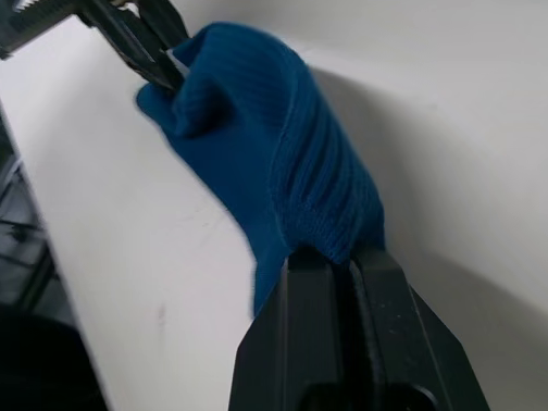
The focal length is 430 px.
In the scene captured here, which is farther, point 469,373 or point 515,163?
point 515,163

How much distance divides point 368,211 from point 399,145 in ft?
0.149

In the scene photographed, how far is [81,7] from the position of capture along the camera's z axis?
20.0 cm

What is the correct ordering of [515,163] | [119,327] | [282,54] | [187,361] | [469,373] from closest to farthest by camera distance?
1. [469,373]
2. [515,163]
3. [282,54]
4. [187,361]
5. [119,327]

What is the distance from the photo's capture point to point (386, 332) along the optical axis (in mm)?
63

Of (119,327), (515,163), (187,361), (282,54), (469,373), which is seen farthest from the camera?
(119,327)

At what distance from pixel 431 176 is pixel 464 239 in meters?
0.021

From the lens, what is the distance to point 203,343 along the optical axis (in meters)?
0.161

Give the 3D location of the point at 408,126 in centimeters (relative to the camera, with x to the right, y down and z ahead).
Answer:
(4.2, -2.5, 13.2)

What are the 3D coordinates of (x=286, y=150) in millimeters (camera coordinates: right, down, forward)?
(3, -12, 98)

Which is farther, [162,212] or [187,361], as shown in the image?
[162,212]

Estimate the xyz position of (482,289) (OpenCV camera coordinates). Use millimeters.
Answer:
(52, 21, 103)

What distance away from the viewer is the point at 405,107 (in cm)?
13.6

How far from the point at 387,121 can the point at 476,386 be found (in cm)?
9.6

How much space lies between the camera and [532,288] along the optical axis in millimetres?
97

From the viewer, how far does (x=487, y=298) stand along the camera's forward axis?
4.01 inches

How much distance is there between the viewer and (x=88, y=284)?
0.226 metres

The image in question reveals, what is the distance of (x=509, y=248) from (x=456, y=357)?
0.053 m

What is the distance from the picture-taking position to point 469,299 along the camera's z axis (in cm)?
10.4

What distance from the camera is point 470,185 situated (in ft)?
0.373

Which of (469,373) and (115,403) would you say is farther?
(115,403)

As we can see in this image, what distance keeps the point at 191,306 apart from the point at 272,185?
0.093m

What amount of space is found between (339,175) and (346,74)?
0.073 metres
